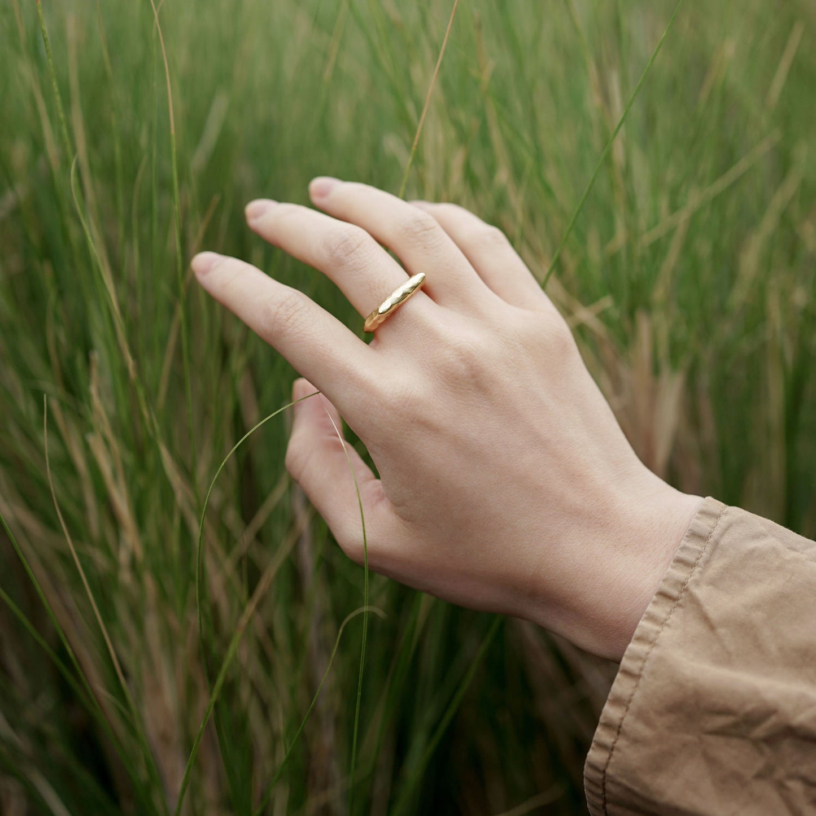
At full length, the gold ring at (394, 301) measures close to 0.02 m.
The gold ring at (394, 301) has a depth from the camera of 0.24 m.
